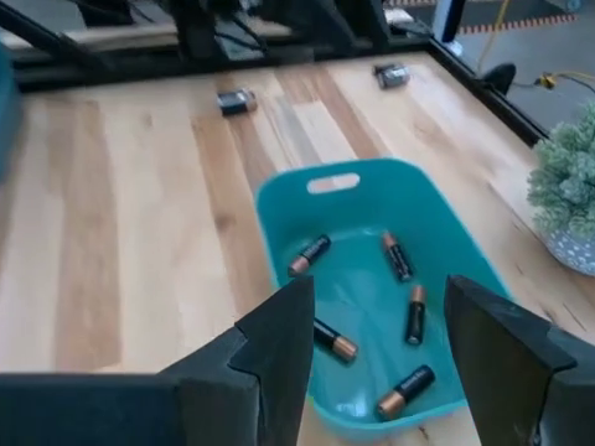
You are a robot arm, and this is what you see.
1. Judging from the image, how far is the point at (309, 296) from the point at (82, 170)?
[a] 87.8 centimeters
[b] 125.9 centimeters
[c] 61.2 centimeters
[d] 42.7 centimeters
[d] 42.7 centimeters
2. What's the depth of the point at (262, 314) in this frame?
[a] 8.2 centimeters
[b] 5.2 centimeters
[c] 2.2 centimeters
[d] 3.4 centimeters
[a] 8.2 centimeters
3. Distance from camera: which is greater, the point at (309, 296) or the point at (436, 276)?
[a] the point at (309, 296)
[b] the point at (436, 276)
[b] the point at (436, 276)
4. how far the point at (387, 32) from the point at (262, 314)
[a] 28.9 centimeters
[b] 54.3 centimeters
[a] 28.9 centimeters
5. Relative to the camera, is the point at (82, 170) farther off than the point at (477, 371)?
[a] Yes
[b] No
[a] Yes
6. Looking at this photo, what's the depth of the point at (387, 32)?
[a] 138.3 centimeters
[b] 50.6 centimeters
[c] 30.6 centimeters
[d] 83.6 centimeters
[c] 30.6 centimeters
